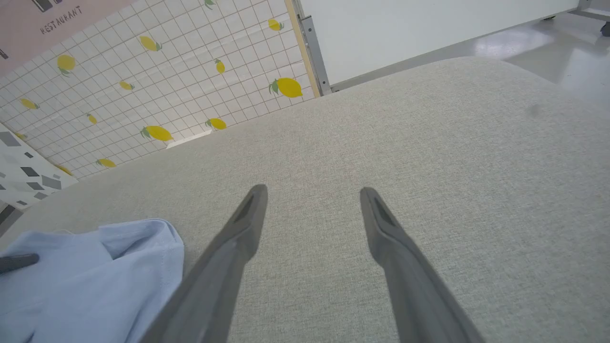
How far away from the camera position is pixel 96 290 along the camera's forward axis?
0.602 feet

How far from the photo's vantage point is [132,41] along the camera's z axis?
2.457 feet

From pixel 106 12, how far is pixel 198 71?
30.0 cm

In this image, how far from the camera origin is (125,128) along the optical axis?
0.957 metres

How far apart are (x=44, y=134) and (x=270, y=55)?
3.351 feet

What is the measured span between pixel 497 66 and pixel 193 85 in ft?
2.900

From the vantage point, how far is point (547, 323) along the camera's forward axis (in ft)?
0.452

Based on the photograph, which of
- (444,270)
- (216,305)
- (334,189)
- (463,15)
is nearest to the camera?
(216,305)

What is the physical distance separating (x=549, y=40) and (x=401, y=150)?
1324 millimetres

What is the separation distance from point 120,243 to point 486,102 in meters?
0.462

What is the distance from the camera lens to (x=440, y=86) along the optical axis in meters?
0.334

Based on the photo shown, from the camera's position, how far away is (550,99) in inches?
10.52

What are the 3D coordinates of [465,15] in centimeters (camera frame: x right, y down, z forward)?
(63.6, -61.6, 91.7)

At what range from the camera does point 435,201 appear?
209mm

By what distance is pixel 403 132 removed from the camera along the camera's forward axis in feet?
0.922

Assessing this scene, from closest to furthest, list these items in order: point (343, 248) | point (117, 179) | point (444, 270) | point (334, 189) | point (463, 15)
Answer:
point (444, 270) → point (343, 248) → point (334, 189) → point (117, 179) → point (463, 15)

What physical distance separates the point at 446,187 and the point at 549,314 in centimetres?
11.0

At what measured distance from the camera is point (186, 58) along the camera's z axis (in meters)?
0.797

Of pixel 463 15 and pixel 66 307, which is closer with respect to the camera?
pixel 66 307

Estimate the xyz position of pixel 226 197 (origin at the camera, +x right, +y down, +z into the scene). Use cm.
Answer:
(-9.8, 3.5, 28.9)

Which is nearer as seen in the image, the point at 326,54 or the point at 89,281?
the point at 89,281

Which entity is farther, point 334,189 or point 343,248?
point 334,189

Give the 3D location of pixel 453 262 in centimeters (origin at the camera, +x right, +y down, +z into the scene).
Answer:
(11.0, 7.0, 17.4)
